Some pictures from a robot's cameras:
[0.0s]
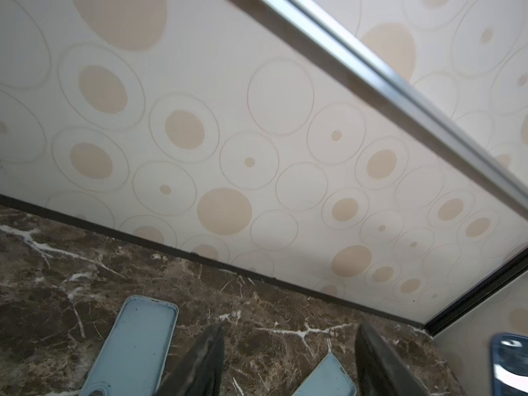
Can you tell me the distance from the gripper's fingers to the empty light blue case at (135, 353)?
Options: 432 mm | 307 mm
307 mm
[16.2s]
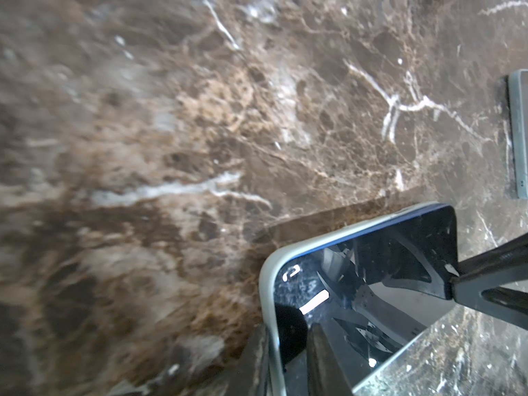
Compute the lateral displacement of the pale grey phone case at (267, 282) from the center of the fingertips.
left by 7 mm
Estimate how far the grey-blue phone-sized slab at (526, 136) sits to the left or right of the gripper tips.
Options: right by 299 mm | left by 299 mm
right by 299 mm
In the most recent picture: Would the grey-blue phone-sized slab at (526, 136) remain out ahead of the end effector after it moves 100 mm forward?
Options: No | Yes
Yes
